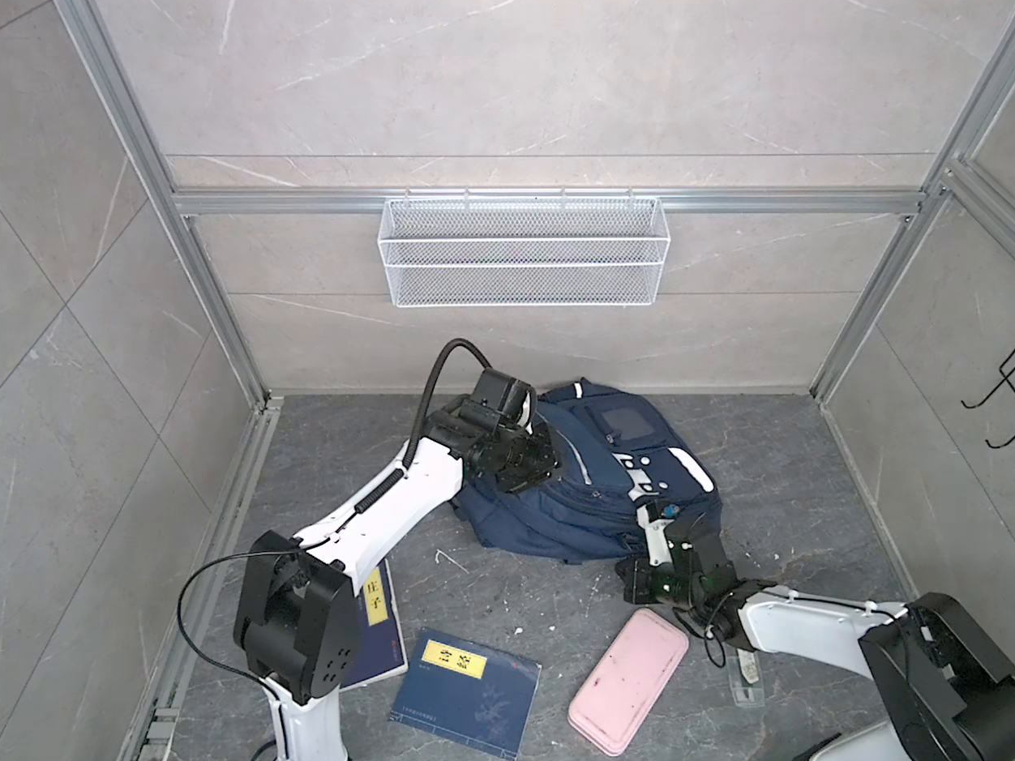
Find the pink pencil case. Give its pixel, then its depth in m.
(618, 695), 0.826 m
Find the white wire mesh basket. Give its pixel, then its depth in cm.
(467, 239), 93.8 cm
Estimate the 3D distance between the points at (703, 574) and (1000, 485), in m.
0.486
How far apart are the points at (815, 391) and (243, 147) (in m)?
1.160
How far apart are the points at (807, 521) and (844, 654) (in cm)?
54.6
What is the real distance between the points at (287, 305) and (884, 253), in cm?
107.1
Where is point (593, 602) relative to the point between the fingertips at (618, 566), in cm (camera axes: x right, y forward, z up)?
-3.9, 0.4, -5.9
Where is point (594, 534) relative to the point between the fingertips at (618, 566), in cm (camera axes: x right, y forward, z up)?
-4.4, -4.7, 5.7
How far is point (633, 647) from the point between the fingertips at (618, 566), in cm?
12.7
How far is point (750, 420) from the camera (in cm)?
119.2
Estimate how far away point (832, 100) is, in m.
0.844
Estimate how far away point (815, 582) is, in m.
0.964
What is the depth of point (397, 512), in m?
0.552
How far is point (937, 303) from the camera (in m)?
0.955
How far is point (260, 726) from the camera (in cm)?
82.2
